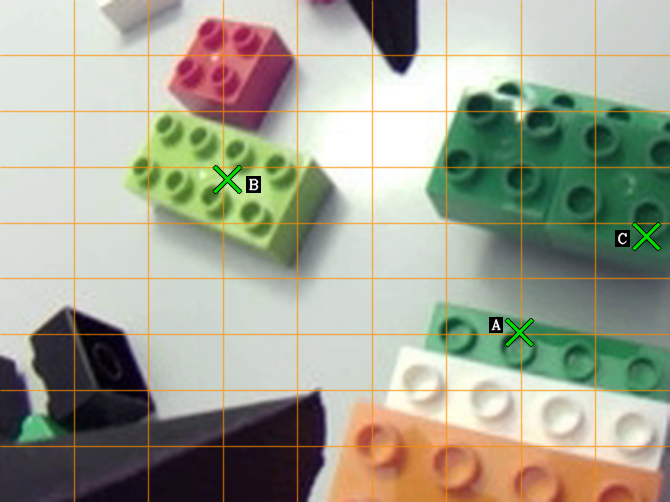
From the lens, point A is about 0.17 metres away.
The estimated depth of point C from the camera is 0.15 metres.
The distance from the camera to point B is 0.22 metres.
